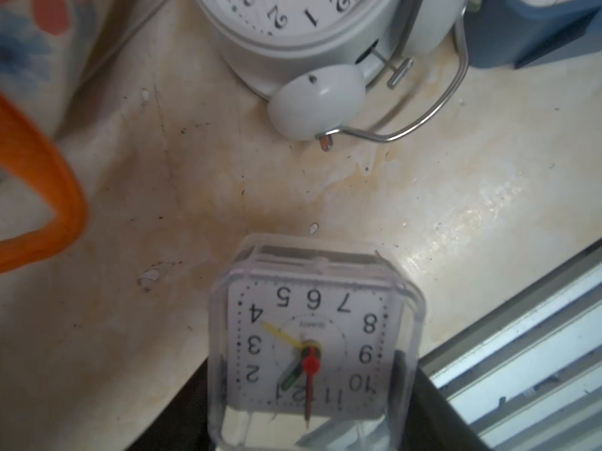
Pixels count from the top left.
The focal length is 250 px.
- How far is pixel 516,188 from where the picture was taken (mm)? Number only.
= 145
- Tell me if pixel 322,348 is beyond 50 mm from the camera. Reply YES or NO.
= YES
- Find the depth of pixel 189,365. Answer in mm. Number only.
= 194
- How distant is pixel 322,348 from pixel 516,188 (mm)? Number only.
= 151
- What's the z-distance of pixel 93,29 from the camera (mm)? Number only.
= 127
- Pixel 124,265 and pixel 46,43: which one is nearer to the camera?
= pixel 46,43
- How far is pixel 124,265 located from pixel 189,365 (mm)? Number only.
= 85
